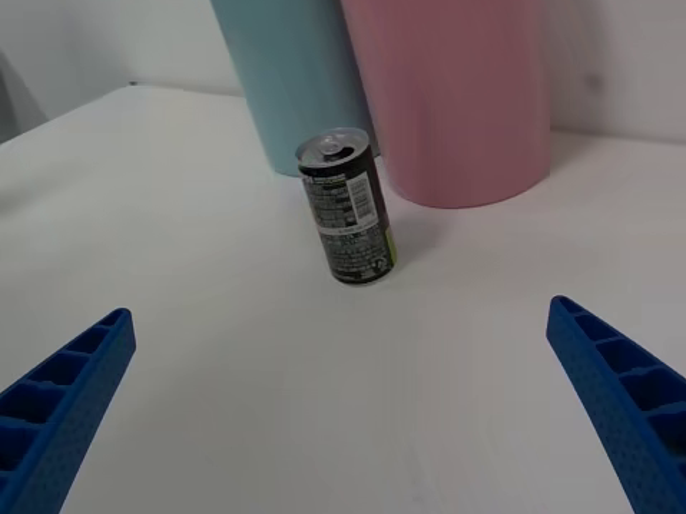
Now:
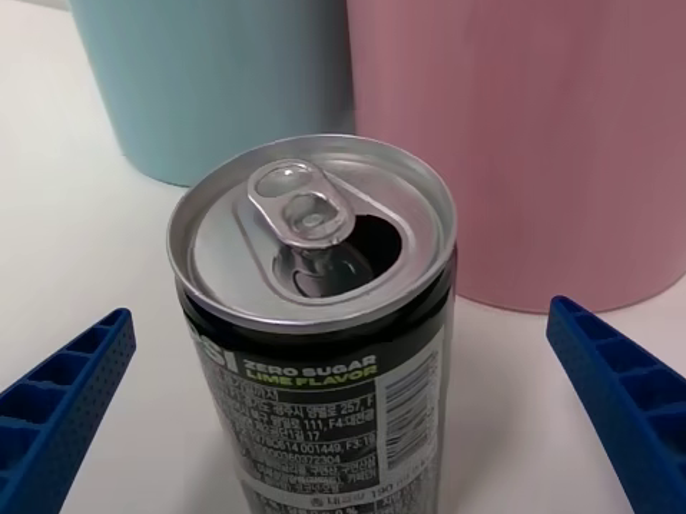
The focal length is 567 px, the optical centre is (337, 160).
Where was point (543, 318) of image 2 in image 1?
[459, 209]
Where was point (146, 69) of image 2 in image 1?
[281, 118]
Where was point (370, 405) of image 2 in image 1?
[346, 191]
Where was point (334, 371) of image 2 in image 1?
[334, 178]
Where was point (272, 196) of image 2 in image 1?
[322, 144]
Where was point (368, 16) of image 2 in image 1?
[367, 86]
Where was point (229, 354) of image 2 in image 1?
[310, 177]
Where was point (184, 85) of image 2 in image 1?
[298, 123]
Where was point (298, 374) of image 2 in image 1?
[326, 179]
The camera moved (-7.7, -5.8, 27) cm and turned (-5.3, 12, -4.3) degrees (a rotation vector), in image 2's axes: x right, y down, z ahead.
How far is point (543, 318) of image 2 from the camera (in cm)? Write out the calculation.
Match in image 1: (459, 209)
Lens distortion: small
Without the rotation = (459, 209) rotated by (5.3, -12, 4.3) degrees = (336, 160)
Shift in x = 336 − 543 = -207 px
Pixels from centre = 336 − 337 = -1 px
Depth = (focal length × move right − pixels from centre × move ahead) ÷ shift = (567 × (-7.7) − (-1) × 27) ÷ (-207) = (-4365.9 − (-27)) ÷ (-207) = -4338.9 ÷ (-207) = 21.0 cm
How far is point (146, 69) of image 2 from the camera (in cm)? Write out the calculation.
Match in image 1: (281, 118)
Lens distortion: small
Without the rotation = (281, 118) rotated by (5.3, -12, 4.3) degrees = (161, 53)
Shift in y = 53 − 69 = -16 px
Pixels from centre = 53 − 160 = -107 px
Depth = (focal length × move down − pixels from centre × move ahead) ÷ shift = (567 × (-5.8) − (-107) × 27) ÷ (-16) = (-3288.6 − (-2889)) ÷ (-16) = -399.6 ÷ (-16) = 25.0 cm
